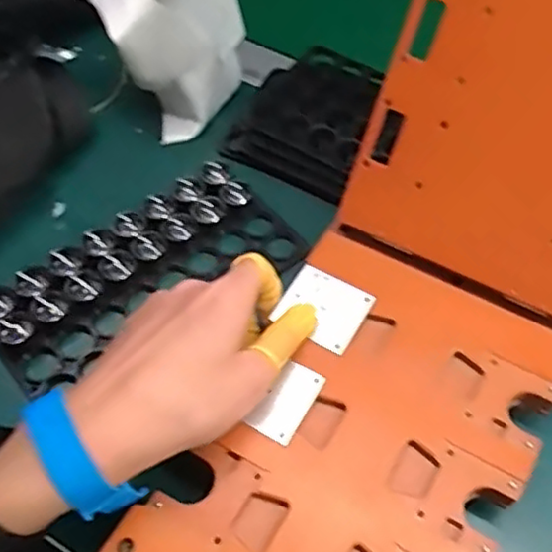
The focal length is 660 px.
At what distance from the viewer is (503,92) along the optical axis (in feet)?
1.154

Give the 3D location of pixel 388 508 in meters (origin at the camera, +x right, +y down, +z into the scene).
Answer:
(0.056, 0.116, 0.322)

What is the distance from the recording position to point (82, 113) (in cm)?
52.9

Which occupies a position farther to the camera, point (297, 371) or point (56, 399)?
point (297, 371)

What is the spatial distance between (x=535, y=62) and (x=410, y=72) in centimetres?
6.7

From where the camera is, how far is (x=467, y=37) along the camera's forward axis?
13.86 inches

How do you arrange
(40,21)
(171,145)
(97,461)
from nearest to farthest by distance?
(97,461) < (171,145) < (40,21)

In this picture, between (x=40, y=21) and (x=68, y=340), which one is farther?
(x=40, y=21)

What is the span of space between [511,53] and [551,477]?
0.231 m

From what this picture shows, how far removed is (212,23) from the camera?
0.489 meters

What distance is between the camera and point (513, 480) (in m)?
0.327

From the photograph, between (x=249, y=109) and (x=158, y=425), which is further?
(x=249, y=109)

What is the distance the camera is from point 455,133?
0.366 m

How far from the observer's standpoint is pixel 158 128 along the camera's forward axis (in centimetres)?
52.0

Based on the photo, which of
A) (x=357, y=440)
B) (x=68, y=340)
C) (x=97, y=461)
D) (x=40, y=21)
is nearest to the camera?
(x=97, y=461)

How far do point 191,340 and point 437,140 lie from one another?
0.575ft

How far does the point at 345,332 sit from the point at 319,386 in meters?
0.037

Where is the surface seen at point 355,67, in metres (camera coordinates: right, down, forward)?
(0.063, -0.162, 0.523)

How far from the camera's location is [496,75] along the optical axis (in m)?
0.351

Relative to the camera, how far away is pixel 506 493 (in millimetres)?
324

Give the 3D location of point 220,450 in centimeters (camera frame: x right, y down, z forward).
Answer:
(-2.9, 9.1, 34.4)

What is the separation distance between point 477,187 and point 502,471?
155 mm

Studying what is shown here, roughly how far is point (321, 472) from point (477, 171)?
0.606ft
